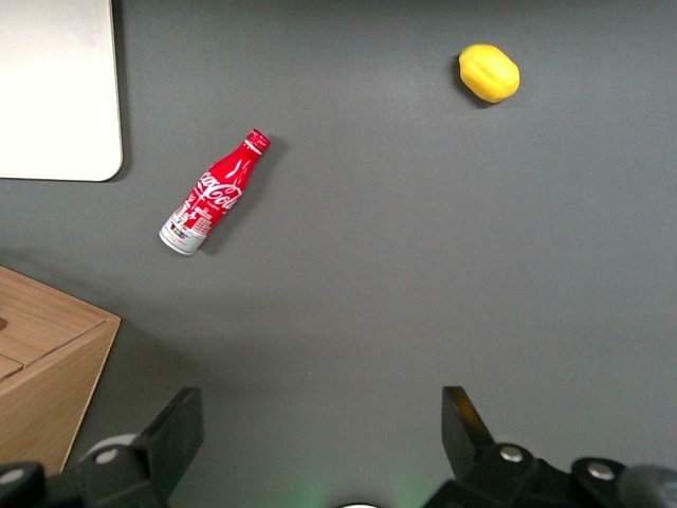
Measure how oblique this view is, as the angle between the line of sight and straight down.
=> 11°.
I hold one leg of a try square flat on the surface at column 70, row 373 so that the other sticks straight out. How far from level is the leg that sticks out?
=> 0°.
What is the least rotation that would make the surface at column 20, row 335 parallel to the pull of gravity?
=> 0°.
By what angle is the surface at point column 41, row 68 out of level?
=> 0°.
